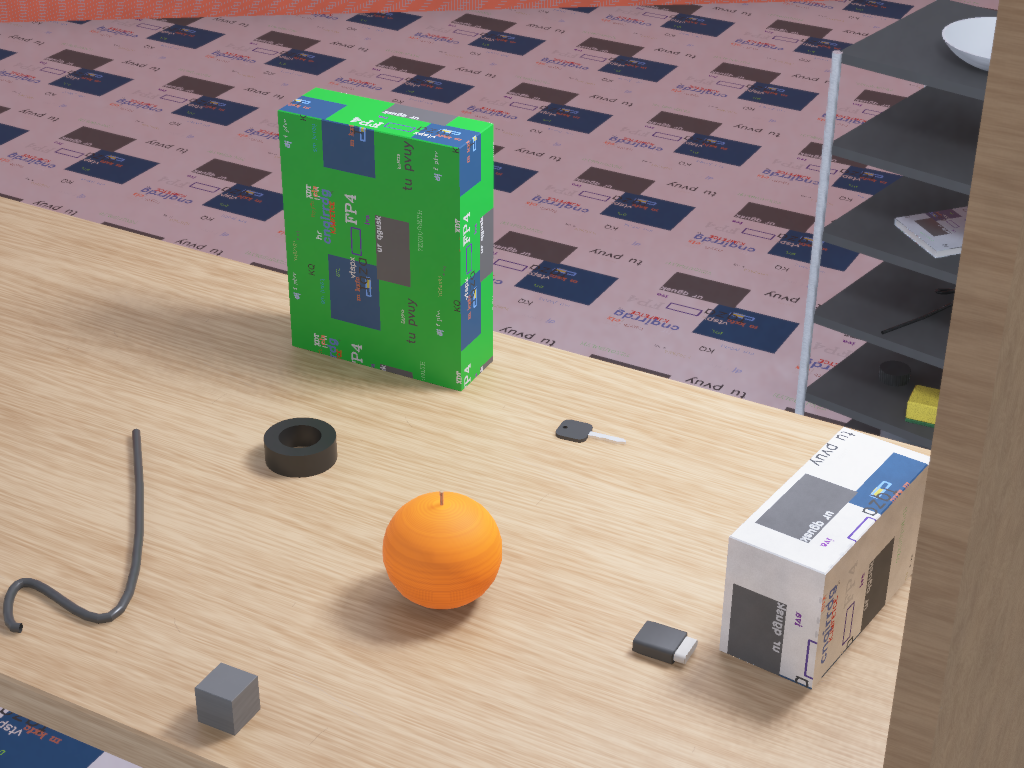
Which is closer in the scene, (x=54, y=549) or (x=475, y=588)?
(x=475, y=588)

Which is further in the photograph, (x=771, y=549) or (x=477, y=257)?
(x=477, y=257)

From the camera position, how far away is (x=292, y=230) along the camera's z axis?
1426 mm

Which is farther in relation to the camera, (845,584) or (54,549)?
(54,549)

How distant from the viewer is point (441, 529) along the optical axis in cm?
114.2

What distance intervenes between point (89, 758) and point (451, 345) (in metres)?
1.136

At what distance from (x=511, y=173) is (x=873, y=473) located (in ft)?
9.124

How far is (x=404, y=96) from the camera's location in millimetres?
4267

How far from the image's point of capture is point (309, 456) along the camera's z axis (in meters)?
1.307

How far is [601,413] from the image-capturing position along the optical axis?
139.6 centimetres

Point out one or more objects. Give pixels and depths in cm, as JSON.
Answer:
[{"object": "key", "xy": [582, 432], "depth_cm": 136.6}, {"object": "box", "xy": [389, 235], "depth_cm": 138.3}]

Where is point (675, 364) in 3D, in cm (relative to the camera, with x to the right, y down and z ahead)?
(29.1, -3.5, 317.3)

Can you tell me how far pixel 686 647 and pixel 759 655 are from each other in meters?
0.046

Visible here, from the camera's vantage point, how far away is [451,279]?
4.509 ft

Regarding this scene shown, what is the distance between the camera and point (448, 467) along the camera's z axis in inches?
52.29

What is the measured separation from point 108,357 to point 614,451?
1.417 feet

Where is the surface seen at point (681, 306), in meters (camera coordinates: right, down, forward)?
(0.320, -0.146, 3.361)

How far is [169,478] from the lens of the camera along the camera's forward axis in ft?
4.307
